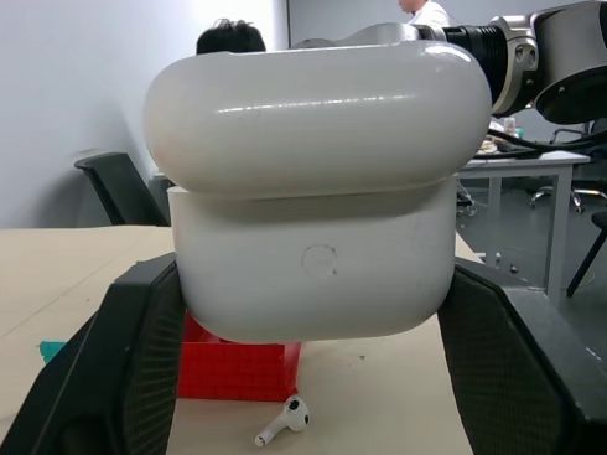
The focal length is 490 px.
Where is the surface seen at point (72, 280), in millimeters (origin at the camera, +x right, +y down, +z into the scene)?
(-245, 56, 496)

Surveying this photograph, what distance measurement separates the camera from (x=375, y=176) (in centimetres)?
7.4

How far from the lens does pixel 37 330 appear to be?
1.259 ft

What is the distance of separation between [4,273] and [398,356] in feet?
1.483

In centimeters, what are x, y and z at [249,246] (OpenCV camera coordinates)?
(-0.9, 0.3, 8.2)

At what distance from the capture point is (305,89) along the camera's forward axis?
0.071 m

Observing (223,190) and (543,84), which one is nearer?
(223,190)

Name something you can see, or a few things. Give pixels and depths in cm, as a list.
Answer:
- case (315,187): 7.4 cm

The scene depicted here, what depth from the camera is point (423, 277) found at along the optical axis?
3.31 inches

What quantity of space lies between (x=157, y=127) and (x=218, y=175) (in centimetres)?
1.2

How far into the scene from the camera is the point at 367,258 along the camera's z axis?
82 mm

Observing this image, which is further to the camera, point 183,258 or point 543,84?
point 543,84

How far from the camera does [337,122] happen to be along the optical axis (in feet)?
0.230

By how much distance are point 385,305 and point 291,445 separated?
185mm

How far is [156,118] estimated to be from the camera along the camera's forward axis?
73 millimetres

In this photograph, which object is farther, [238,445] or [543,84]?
[543,84]

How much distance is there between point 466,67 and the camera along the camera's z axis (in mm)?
76
